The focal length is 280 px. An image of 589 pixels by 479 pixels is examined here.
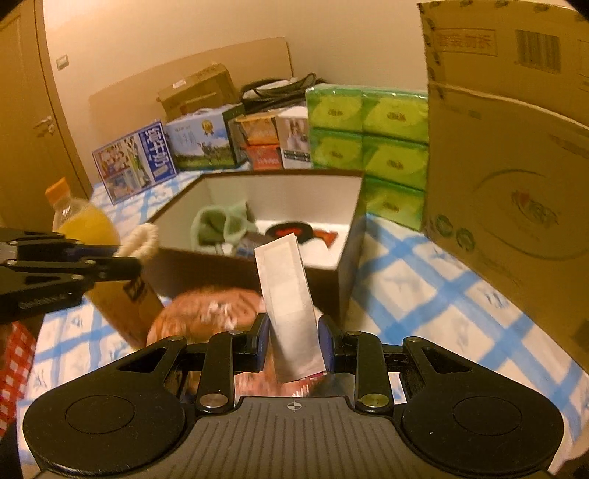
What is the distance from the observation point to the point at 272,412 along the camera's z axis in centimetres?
5.8

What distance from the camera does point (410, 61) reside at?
0.81 meters

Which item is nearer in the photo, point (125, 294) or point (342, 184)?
point (125, 294)

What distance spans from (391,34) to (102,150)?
1.19 meters

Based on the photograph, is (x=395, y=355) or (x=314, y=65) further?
(x=314, y=65)

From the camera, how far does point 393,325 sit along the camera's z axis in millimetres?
336

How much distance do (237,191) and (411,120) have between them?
14.21 inches

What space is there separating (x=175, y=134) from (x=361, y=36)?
92.9 cm

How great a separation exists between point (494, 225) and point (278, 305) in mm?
329

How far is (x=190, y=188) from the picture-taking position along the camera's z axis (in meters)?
0.53

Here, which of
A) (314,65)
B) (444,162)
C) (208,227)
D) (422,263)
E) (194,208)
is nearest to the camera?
(444,162)

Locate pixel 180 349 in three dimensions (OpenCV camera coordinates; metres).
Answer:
(-0.041, 0.034, 0.089)

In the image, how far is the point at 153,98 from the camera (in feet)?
4.29

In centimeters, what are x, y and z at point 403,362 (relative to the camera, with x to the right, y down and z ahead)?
(4.0, 4.0, 9.0)

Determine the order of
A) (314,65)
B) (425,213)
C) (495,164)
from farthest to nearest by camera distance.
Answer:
(314,65) > (425,213) > (495,164)

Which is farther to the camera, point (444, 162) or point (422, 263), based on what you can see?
point (422, 263)

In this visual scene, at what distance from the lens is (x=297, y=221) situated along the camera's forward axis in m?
0.53

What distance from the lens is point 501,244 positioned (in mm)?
302

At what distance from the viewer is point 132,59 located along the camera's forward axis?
1.14 meters

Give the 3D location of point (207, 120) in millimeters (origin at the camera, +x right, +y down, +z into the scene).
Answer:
(-279, -431, 780)

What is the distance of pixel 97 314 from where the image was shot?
0.43 metres

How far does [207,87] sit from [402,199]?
4.368ft

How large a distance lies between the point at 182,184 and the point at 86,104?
3.870 feet
